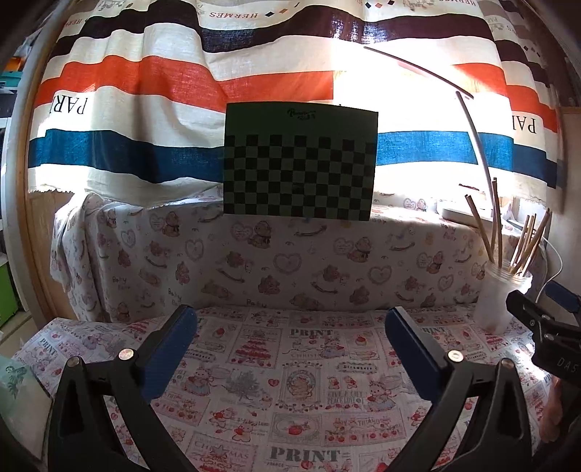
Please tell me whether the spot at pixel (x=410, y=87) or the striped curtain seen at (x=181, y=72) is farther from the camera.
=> the spot at pixel (x=410, y=87)
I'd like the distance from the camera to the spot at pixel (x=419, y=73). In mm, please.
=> about 269 millimetres
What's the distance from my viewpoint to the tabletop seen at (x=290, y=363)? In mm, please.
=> about 212 millimetres
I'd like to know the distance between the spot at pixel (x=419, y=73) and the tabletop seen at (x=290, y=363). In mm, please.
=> about 505 millimetres
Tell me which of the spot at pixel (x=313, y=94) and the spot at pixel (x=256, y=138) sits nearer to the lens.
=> the spot at pixel (x=256, y=138)
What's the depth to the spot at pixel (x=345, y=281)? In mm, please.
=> about 300 millimetres
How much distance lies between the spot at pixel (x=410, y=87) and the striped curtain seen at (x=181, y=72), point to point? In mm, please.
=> about 392 millimetres
